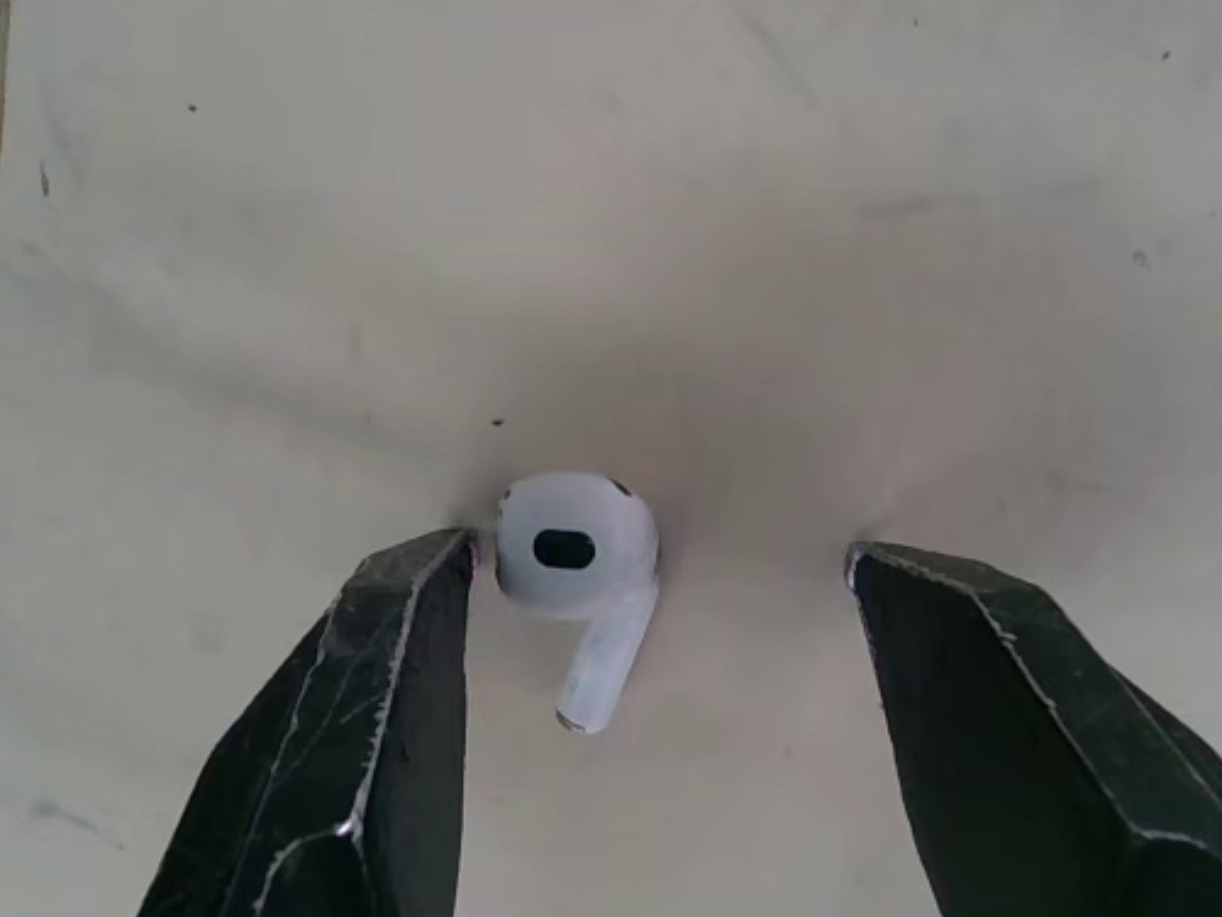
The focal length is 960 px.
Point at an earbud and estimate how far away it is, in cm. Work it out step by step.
Location: (574, 532)
Opposite edges: (520, 603), (654, 603)
Apparent size = 654 - 520 = 134 px
Actual size ≈ 1.5 cm
Distance from the camera = focal length * actual size / apparent size = 960 * 1.5 / 134 = 10.7 cm
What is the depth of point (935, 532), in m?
0.101
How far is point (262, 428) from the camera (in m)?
0.101
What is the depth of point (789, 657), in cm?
10.6
